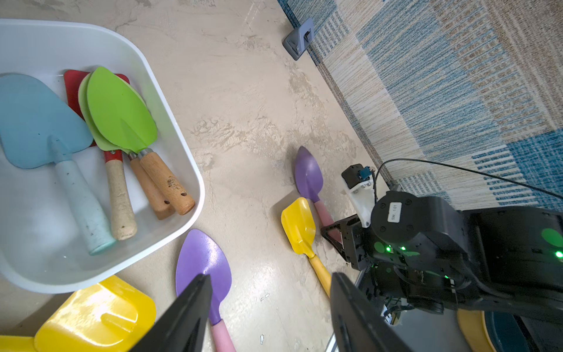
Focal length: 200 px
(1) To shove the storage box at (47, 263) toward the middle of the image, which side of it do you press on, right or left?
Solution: left
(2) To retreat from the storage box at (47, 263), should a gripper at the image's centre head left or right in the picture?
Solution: right
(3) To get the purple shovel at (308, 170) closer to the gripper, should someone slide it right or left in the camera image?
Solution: left
